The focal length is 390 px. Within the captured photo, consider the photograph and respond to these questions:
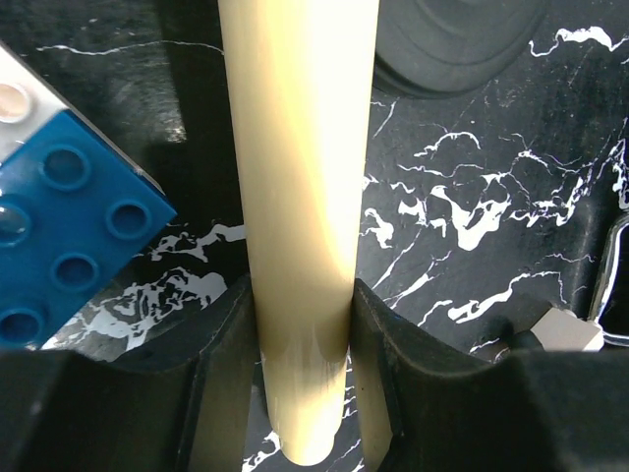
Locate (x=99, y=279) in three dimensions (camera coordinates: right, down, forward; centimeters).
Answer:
(-5.1, 1.0, 9.4)

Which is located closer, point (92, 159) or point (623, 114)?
point (92, 159)

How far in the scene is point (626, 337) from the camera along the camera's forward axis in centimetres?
27.5

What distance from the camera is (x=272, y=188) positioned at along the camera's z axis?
9.6 centimetres

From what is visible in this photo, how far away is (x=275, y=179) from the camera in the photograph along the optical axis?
3.71 inches

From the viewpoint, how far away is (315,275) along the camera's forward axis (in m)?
0.110

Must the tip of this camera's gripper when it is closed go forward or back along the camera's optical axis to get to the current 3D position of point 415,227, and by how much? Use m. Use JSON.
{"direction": "forward", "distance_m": 0.032}

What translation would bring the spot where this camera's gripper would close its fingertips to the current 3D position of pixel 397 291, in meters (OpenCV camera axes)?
(0.046, 0.007, 0.039)

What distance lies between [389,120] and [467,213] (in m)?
0.070

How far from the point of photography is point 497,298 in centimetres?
22.9

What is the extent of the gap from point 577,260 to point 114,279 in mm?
280

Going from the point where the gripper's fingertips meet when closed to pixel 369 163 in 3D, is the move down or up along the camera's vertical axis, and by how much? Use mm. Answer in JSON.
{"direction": "up", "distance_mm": 49}

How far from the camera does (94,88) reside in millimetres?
109

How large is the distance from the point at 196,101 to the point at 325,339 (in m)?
0.087

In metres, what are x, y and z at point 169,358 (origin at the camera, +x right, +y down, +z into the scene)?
(-0.026, 0.023, 0.072)

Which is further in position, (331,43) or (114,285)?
(114,285)

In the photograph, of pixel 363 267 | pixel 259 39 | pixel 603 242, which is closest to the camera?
pixel 259 39

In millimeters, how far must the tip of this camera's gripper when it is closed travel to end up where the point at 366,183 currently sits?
51

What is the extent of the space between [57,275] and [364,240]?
11.7 cm

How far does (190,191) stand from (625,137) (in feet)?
0.881

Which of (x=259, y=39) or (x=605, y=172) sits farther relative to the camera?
(x=605, y=172)

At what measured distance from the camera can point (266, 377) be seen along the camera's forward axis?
0.146m

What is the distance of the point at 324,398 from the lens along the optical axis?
14.4 centimetres

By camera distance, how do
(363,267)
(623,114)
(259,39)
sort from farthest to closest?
(623,114), (363,267), (259,39)

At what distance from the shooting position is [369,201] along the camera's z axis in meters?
0.165

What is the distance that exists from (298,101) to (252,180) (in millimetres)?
25

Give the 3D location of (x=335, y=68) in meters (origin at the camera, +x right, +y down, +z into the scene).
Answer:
(0.006, -0.036, 0.081)
